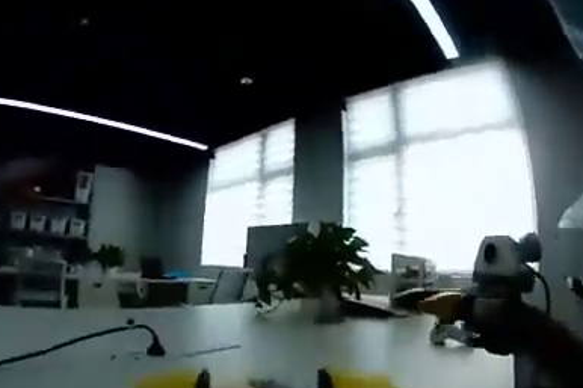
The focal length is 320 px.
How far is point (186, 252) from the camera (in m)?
5.180
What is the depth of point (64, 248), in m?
4.464
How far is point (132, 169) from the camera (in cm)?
536.5
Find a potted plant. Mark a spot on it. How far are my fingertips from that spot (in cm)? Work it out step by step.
Where the fingertips would meet: pixel (244, 359), depth ≈ 12.4 cm
Potted plant: pixel (320, 266), depth ≈ 116.9 cm
Forward = object depth - fingertip depth = 116.9 - 12.4 = 104.5 cm
Right of the fingertips ≈ 26.7 cm
Down from the fingertips ≈ 5.9 cm
Total distance = sqrt(forward^2 + right^2 + down^2) = sqrt(104.5^2 + 26.7^2 + 5.9^2) = 108.0 cm
